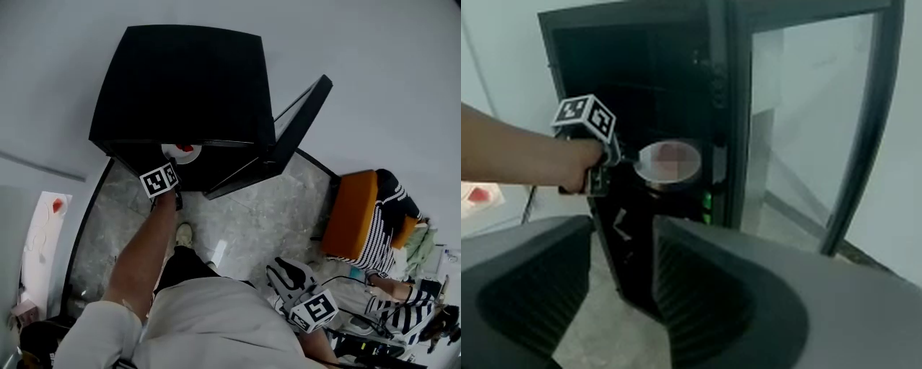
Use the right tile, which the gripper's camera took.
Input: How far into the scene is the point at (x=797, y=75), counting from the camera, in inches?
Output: 13.7 inches
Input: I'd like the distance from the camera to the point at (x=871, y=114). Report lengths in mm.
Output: 472 millimetres
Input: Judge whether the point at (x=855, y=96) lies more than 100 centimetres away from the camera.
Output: No
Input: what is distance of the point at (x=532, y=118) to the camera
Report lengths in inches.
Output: 32.9 inches
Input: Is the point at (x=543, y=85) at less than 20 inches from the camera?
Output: No
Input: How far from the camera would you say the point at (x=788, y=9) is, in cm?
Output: 24.8 centimetres
